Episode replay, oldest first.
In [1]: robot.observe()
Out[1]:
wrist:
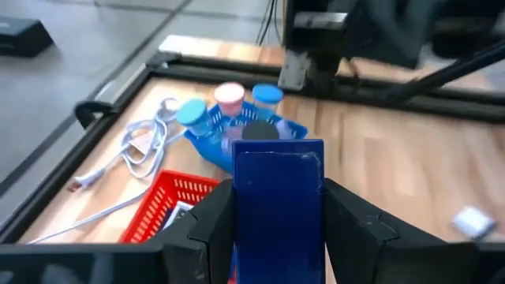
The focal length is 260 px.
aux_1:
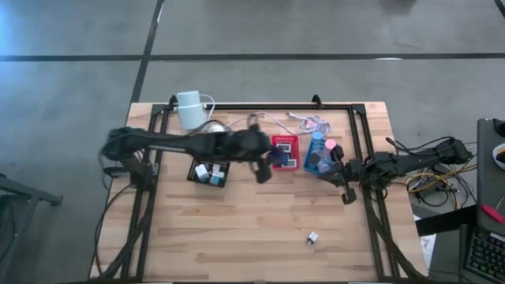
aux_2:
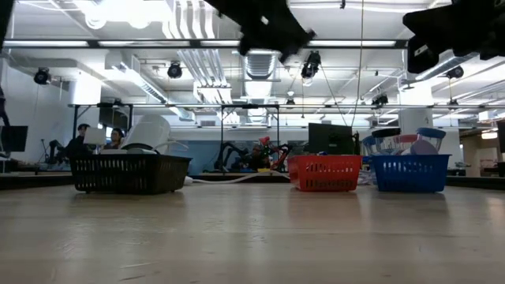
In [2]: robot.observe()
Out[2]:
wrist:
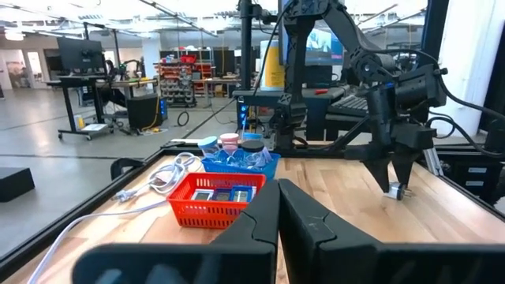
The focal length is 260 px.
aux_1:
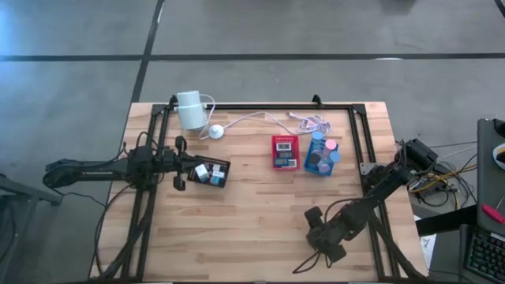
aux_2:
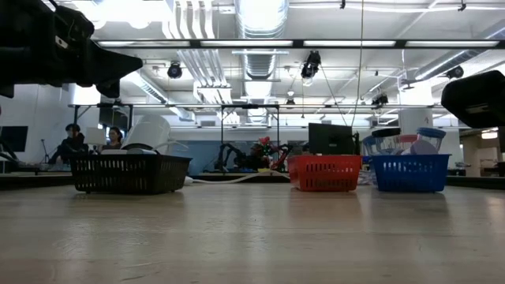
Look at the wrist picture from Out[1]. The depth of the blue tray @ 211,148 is thirty-six centimetres.
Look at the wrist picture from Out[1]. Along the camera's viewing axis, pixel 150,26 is two hundred forty-four centimetres out.
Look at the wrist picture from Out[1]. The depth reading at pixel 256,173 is nine centimetres.
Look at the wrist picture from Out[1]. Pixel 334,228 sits nine centimetres from the camera.
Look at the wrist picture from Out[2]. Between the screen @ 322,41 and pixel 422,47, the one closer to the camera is pixel 422,47.
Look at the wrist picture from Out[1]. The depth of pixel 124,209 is thirty-five centimetres.
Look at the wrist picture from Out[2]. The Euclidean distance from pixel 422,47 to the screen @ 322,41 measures sixty-seven centimetres.
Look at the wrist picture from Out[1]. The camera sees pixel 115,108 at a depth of forty-six centimetres.
